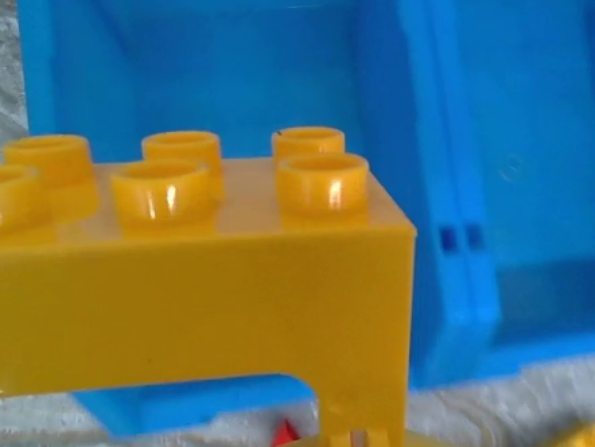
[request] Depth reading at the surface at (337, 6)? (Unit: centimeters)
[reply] Relative to the camera, the surface at (337, 6) sits at a depth of 31.8 centimeters.
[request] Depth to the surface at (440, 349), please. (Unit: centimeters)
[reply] The camera sees the surface at (440, 349) at a depth of 21.0 centimeters.
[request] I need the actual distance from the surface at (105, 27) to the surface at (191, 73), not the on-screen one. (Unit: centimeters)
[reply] Taking depth into account, the surface at (105, 27) and the surface at (191, 73) are 5.4 centimeters apart.
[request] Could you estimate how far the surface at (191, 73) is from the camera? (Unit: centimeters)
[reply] The depth at the surface at (191, 73) is 31.5 centimeters.
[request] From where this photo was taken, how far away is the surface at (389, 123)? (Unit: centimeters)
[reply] The image puts the surface at (389, 123) at a depth of 24.8 centimeters.
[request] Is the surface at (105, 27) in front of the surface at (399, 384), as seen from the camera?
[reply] no
